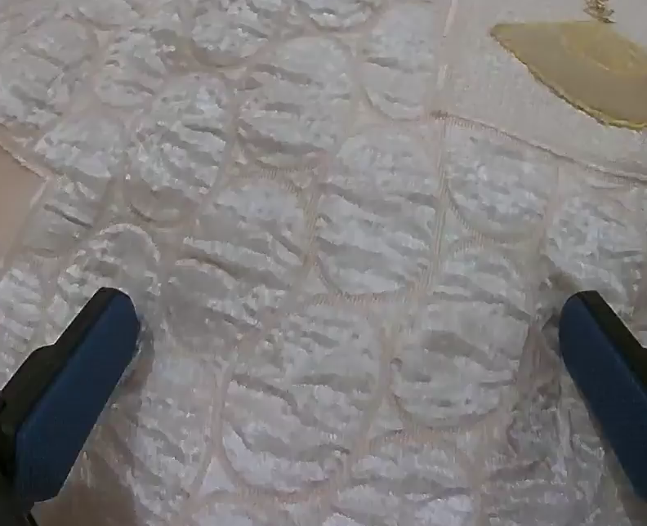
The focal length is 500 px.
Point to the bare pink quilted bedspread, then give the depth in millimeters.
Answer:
(272, 118), 127 millimeters

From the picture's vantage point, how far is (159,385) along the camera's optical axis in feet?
0.34

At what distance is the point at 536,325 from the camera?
105mm

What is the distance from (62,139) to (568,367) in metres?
0.14

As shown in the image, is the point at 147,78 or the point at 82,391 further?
the point at 147,78

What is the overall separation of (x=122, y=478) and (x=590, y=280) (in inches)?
4.44

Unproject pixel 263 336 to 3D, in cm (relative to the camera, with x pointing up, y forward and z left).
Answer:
(-1.6, 10.7, 1.3)

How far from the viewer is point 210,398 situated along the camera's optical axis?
103 millimetres

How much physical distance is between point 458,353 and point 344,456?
32mm

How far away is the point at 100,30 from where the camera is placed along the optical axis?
14.5 cm

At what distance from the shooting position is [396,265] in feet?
0.37

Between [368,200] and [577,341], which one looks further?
[368,200]

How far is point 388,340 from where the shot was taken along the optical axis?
4.16 inches

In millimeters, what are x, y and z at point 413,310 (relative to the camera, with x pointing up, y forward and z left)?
(-11, 108, -19)

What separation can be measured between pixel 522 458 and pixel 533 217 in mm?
56

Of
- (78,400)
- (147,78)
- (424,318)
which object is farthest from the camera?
(147,78)

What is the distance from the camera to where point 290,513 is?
0.09 meters

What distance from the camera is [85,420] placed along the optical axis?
0.283 ft
